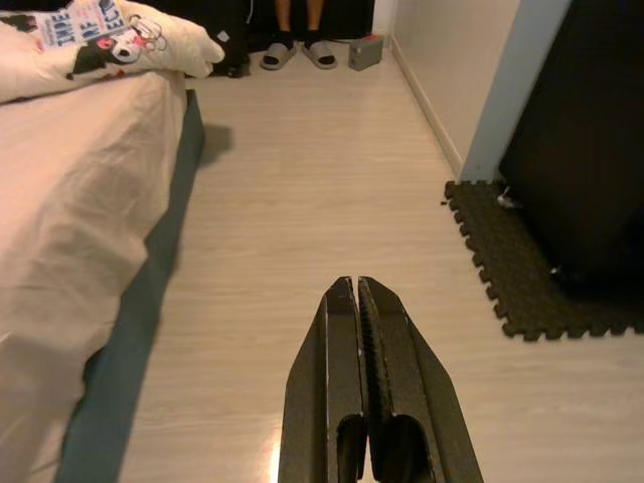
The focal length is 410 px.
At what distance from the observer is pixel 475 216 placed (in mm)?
1181

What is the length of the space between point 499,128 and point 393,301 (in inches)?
47.40

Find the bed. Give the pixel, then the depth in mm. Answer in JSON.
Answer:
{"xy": [70, 201], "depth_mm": 631}

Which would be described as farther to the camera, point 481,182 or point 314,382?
point 481,182

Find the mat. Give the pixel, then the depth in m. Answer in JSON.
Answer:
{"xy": [523, 273], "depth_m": 1.040}

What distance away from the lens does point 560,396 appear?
0.854 metres

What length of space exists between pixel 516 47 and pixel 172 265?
3.298 ft

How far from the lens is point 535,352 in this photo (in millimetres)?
917

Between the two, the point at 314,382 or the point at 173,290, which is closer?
the point at 314,382

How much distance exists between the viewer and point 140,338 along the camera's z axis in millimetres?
855

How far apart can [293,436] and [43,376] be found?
59.5 centimetres

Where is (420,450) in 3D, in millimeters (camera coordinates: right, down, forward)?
(15, 34, 66)

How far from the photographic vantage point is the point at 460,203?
1.218 metres

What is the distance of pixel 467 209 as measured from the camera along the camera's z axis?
1201mm

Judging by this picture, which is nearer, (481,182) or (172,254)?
(172,254)

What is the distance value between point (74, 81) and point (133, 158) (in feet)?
0.909

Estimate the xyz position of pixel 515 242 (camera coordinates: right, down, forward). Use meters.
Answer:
(0.516, 0.012, 1.112)

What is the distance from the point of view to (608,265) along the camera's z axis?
2.903ft

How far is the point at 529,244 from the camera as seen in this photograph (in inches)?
43.46
